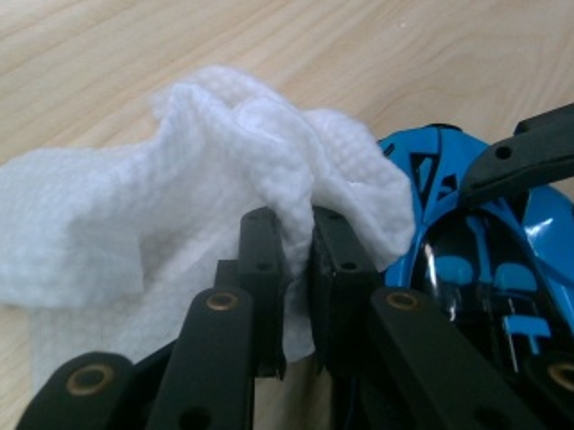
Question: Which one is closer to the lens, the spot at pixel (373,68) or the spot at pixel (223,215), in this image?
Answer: The spot at pixel (223,215)

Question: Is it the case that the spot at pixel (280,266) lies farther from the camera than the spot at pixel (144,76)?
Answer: No

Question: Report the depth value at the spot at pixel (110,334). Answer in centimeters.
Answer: 8.8 cm

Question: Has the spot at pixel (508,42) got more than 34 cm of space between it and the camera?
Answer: No

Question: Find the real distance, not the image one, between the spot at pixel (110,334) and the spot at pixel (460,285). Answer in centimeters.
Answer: 8.7 cm

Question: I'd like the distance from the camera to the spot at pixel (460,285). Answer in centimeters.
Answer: 10.3 cm

